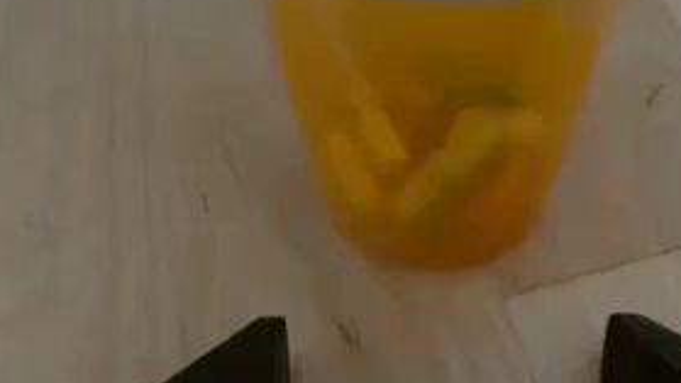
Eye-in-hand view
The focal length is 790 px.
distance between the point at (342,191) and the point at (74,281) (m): 0.045
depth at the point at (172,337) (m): 0.115
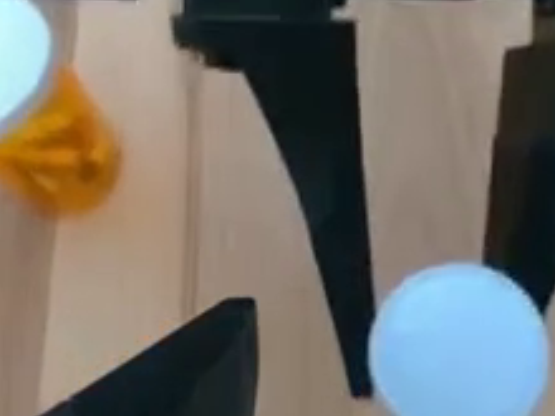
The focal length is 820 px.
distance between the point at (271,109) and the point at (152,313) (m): 0.134
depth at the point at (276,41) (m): 0.129
